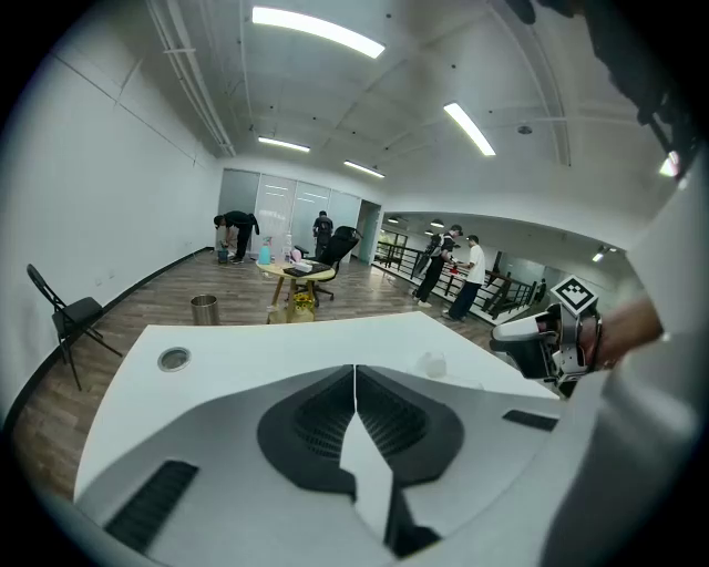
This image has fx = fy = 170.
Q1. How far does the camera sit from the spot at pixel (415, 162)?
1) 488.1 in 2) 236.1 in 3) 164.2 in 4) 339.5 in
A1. 3

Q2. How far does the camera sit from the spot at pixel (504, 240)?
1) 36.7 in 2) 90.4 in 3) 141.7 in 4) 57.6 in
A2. 3

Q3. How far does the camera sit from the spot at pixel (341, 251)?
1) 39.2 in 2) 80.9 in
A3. 2

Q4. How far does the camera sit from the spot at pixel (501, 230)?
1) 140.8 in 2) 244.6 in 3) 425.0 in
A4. 1

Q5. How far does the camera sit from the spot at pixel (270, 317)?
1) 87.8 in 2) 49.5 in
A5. 2

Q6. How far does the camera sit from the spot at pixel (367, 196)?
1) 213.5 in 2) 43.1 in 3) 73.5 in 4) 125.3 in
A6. 1

